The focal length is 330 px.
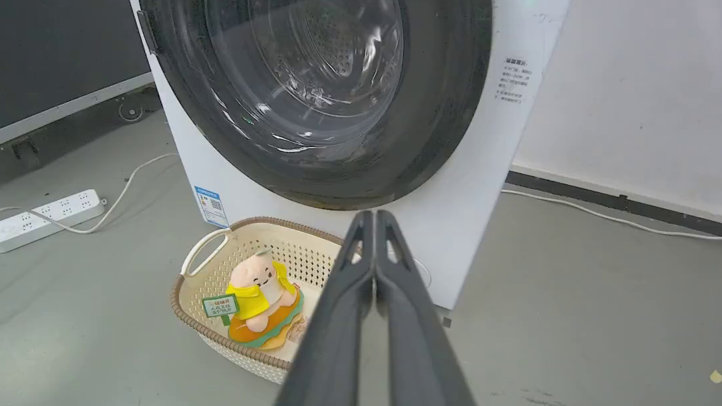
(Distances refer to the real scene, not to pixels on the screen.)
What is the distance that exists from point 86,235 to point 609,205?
55.44 inches

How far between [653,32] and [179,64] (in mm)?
943

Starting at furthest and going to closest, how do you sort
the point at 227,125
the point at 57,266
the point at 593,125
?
the point at 593,125, the point at 57,266, the point at 227,125

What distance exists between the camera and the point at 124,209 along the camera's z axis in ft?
2.87

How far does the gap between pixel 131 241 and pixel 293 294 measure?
48.4 cm

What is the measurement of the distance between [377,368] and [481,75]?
473 millimetres

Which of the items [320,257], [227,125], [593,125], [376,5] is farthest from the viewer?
[593,125]

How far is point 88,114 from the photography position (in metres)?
1.30

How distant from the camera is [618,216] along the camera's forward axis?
0.90 m

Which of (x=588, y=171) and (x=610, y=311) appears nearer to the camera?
(x=610, y=311)

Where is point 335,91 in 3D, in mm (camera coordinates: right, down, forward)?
(-41, -172, 501)

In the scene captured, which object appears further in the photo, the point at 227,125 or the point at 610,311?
the point at 610,311

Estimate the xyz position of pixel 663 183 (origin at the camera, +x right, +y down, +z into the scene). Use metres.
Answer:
(0.810, -0.052, 0.834)

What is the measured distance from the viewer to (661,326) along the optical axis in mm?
646

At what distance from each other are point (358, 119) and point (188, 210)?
61.0cm

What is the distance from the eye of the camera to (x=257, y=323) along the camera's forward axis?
53.7cm

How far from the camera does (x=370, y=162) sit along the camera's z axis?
1.468 feet

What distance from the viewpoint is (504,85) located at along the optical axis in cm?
35.8

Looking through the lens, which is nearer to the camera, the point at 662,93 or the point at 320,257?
the point at 320,257

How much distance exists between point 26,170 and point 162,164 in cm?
42.3

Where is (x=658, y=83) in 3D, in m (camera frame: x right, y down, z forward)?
(0.689, -0.277, 0.716)

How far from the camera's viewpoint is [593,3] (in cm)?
68.0

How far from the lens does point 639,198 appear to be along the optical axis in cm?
87.1
